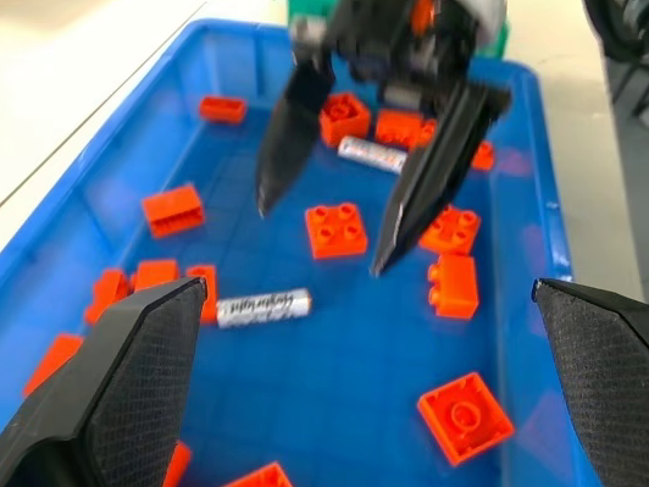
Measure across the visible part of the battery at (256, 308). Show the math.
Real size ≈ 4.6 cm
Edges: (217, 314), (311, 301)
Size in pixels = √((311 - 217)² + (314 - 301)²) = 95 px
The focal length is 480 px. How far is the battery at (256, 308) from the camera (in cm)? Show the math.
Distance = focal length × real size / size in pixels = 480 × 4.6 / 95 = 23.2 cm
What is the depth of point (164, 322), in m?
0.079
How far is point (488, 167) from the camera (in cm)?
32.1
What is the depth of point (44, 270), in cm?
20.3
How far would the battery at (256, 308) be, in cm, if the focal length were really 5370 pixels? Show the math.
Distance = focal length × real size / size in pixels = 5370 × 4.6 / 95 = 260.0 cm
